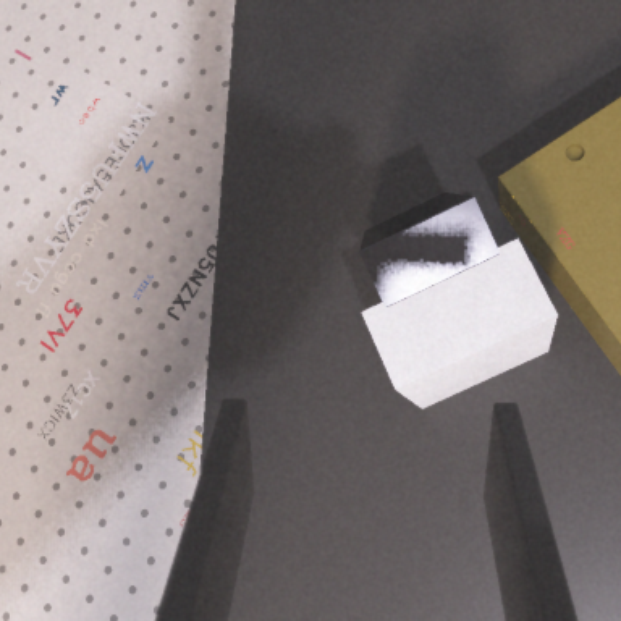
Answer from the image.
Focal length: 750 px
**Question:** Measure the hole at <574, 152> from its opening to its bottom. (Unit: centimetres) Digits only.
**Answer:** 0.3

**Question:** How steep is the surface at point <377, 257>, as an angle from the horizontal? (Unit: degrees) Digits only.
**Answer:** 24

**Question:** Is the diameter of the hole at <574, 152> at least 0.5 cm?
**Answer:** yep

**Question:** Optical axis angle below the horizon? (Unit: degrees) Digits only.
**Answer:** 70

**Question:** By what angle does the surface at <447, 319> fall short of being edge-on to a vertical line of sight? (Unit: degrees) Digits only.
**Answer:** 90

